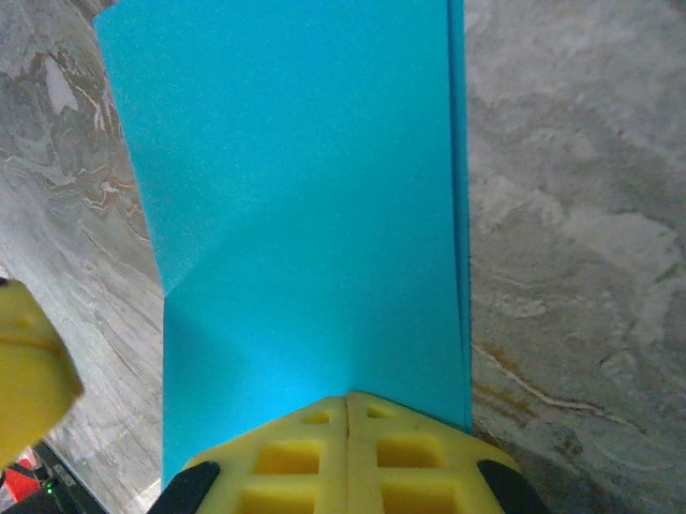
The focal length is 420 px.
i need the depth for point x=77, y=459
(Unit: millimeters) ~350 millimeters.
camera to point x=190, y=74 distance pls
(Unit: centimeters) ~9.2 centimeters.
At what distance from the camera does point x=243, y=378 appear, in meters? ~0.118 meters.
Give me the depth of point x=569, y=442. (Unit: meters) ~0.064 meters.
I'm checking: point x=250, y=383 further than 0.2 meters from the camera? No.
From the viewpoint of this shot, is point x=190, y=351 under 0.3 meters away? Yes.
